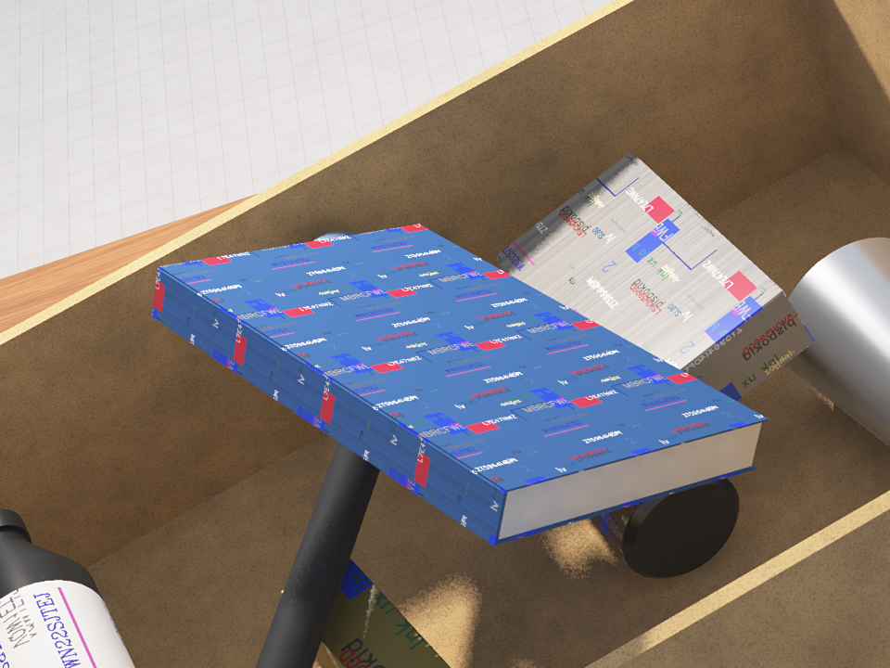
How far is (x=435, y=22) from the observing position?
10.463 ft

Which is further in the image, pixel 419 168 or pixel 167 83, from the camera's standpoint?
pixel 167 83

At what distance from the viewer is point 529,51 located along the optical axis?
4.159 feet

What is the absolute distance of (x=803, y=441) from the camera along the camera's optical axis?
4.063ft

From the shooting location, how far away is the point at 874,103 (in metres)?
1.306

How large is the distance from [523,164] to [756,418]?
0.935 feet

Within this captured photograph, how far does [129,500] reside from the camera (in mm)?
1320

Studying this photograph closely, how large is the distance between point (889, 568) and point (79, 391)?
475mm

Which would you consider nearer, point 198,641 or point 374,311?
point 374,311

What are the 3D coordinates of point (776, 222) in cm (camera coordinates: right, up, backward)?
(19.2, 6.5, -136.4)

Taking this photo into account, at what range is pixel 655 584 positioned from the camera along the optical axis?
1.200m

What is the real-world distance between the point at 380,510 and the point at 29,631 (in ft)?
0.929

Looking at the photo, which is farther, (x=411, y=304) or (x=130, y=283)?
(x=130, y=283)

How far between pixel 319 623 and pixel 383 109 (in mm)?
2027

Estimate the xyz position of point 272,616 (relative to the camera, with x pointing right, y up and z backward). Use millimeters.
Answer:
(-93, -152, -1265)

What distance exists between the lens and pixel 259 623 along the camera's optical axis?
1.264m

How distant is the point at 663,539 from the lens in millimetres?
1172
